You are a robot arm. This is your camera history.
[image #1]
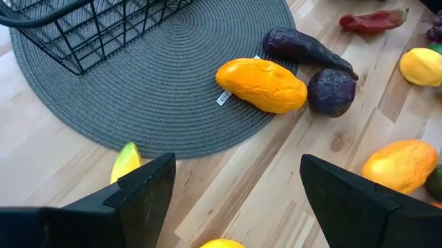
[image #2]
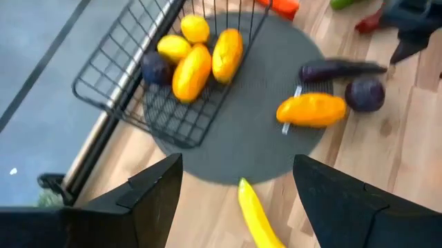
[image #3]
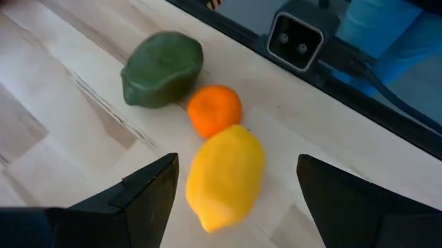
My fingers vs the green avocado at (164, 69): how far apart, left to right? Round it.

Left 5 centimetres.

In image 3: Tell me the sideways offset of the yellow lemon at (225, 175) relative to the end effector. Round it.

Left 1 centimetre.

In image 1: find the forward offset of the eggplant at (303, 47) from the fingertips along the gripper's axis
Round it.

22 centimetres.

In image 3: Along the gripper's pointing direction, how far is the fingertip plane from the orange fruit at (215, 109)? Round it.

6 centimetres.

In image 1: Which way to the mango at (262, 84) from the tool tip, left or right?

Right.

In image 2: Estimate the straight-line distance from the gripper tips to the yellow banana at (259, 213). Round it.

27 centimetres.

